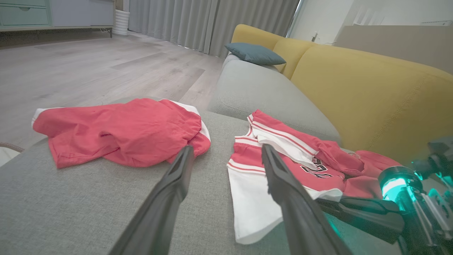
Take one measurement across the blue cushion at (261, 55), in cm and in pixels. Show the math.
Actual span ≈ 64.0 cm
Edge pixels: (225, 45), (285, 62)
Span in the image = √((285 - 225)² + (62 - 45)²) = 62 px
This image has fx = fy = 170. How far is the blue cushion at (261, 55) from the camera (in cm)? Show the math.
Distance from the camera = focal length × actual span / span in the image = 170 × 64.0 / 62 = 175.5 cm
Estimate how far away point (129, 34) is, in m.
2.98
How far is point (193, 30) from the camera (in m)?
3.29
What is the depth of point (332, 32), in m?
1.66
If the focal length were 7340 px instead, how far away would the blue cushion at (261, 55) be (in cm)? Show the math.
Distance from the camera = focal length × actual span / span in the image = 7340 × 64.0 / 62 = 7576.8 cm
